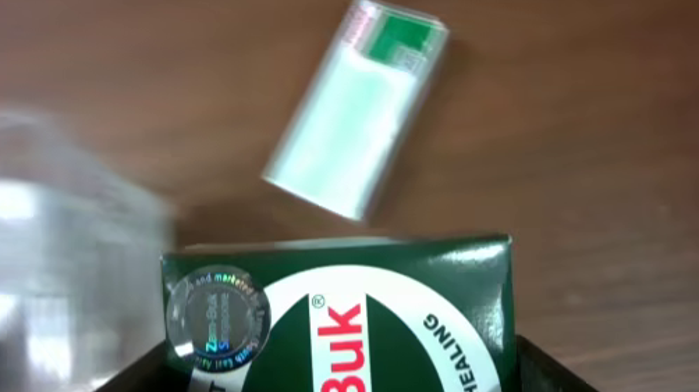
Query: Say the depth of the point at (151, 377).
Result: 7.2 centimetres
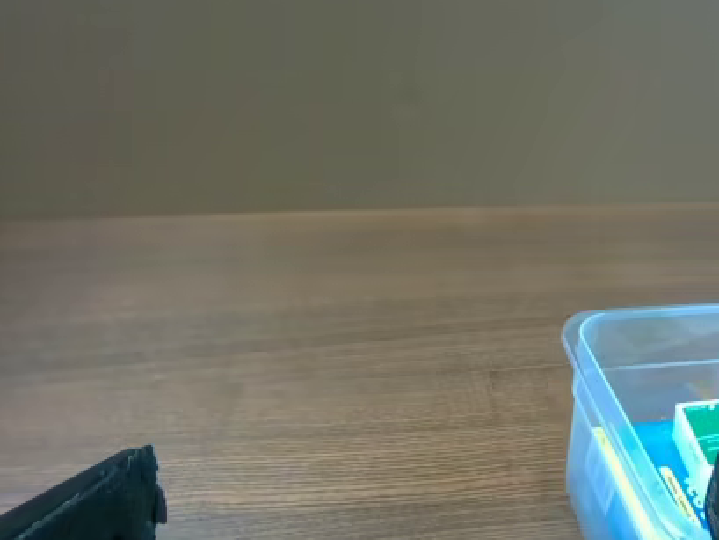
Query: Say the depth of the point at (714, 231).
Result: 54.0 centimetres
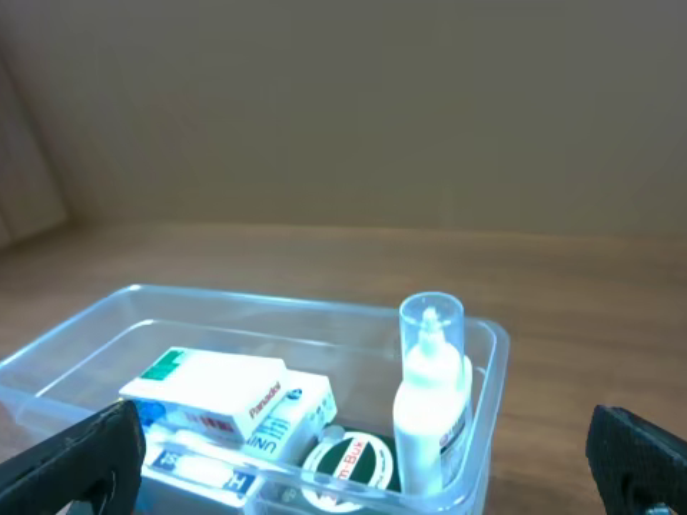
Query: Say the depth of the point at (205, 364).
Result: 34.3 centimetres
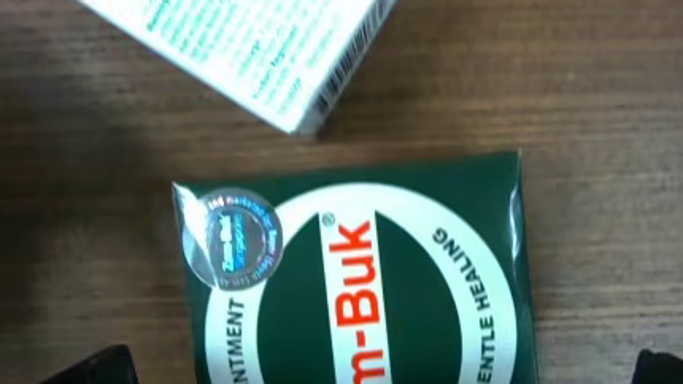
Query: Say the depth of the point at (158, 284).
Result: 12.1 centimetres
